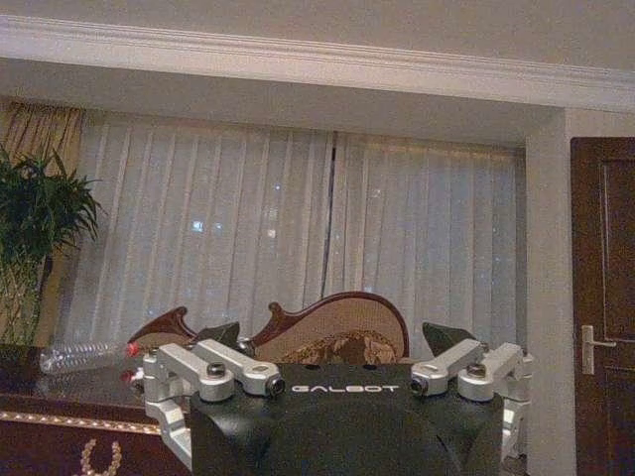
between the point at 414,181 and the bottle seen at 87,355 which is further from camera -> I'd go with the point at 414,181.
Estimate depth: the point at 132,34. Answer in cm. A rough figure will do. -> 234 cm, roughly.
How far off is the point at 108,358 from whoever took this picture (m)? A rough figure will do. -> 0.93 m or so.
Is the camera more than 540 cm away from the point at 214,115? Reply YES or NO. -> NO
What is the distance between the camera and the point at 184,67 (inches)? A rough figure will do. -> The point at 184,67 sits about 92 in away.
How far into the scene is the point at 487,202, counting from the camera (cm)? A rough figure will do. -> Its depth is about 318 cm.
